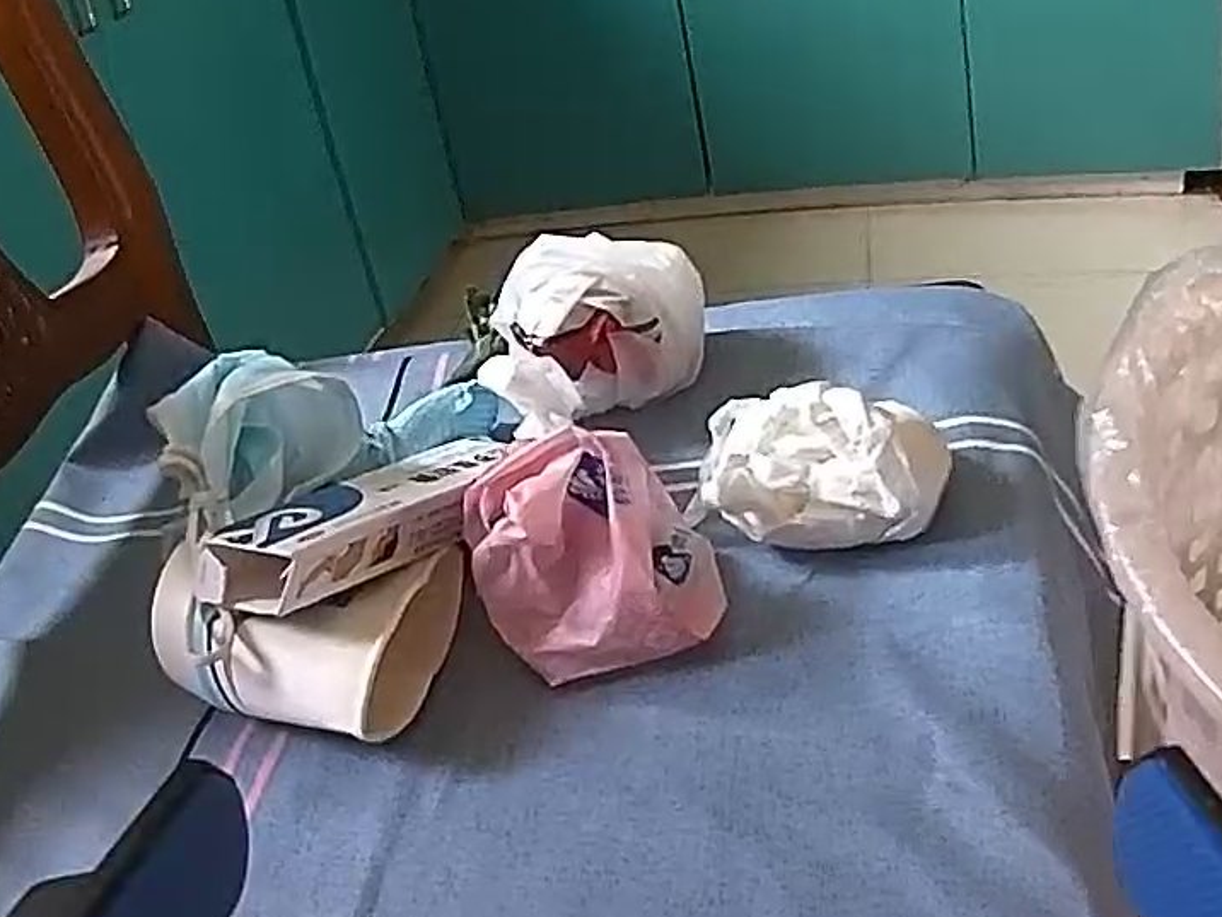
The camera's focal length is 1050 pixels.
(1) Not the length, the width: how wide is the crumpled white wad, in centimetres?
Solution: 5.1
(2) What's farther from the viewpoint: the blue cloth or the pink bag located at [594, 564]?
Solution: pink bag
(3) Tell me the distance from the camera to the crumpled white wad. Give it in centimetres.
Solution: 31.4
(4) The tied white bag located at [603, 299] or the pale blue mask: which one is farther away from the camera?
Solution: tied white bag
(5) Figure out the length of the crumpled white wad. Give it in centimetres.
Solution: 7.4
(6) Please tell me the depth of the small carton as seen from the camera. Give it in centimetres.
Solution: 28.8
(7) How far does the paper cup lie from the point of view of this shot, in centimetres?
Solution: 27.6
